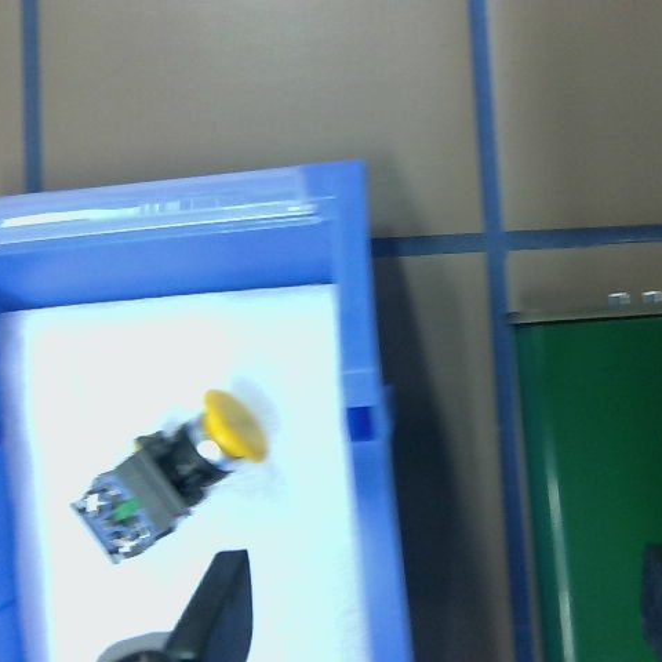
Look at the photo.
What move in the gripper's own frame would carry the fingertips to the foam-lined bin near x=251, y=235?

7.1 centimetres to the left, then 8.6 centimetres up, then 11.3 centimetres forward

